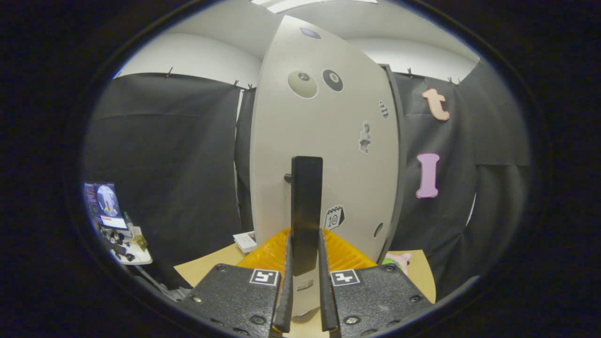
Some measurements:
Prompt: Under 4 centimeters from the camera, the spot at x=260, y=276?
Response: Nope

